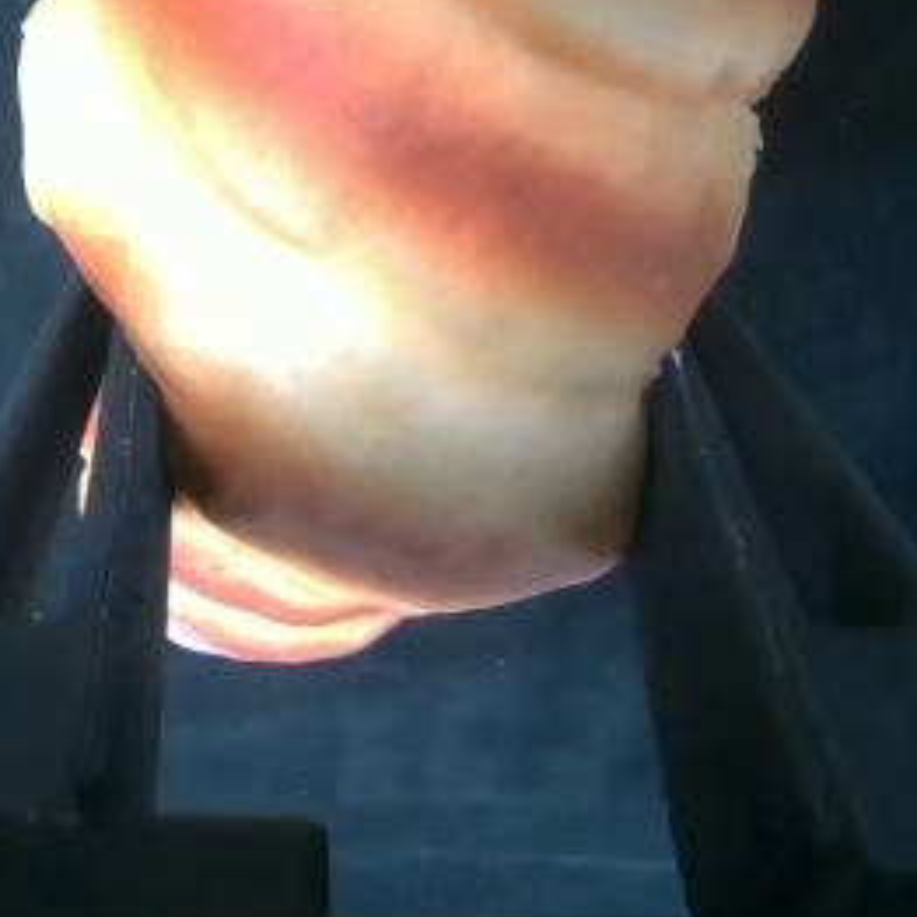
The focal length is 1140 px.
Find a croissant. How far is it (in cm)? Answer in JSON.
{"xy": [421, 19], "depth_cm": 8.8}
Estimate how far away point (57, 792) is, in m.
0.076
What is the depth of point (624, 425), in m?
0.109
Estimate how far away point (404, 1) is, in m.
0.087
